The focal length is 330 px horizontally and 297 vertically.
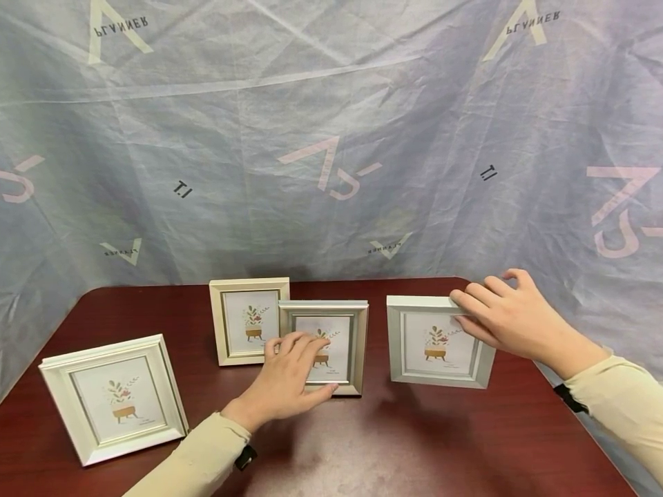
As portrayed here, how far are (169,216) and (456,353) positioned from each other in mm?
595

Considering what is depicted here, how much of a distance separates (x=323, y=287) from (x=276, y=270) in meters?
0.142

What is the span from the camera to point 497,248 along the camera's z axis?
0.822 meters

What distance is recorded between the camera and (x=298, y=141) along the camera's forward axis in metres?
0.567

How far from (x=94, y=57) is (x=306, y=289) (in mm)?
659

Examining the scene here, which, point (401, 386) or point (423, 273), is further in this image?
point (423, 273)

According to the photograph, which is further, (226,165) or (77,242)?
(77,242)

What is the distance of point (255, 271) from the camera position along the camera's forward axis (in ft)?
2.652

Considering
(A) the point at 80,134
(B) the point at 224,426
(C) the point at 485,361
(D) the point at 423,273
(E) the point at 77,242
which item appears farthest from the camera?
(D) the point at 423,273

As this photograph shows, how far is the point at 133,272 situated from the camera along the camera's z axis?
0.794 m

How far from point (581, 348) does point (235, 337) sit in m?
0.520

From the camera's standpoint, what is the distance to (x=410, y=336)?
48.6cm

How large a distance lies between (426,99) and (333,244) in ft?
1.224

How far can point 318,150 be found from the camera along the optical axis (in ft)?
1.898

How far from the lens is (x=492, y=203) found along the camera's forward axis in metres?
0.763

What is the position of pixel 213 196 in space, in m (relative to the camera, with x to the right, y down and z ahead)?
(-0.232, -0.114, 0.627)

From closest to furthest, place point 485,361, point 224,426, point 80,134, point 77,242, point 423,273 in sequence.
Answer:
point 224,426 < point 485,361 < point 80,134 < point 77,242 < point 423,273

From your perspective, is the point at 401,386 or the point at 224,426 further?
the point at 401,386

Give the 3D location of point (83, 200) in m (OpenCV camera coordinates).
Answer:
(-0.510, -0.109, 0.639)

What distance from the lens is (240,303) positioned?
597mm

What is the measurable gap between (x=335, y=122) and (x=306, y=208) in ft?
0.640

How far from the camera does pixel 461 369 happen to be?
0.507 meters

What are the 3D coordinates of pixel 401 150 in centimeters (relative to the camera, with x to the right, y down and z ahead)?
(13.0, -20.6, 62.9)
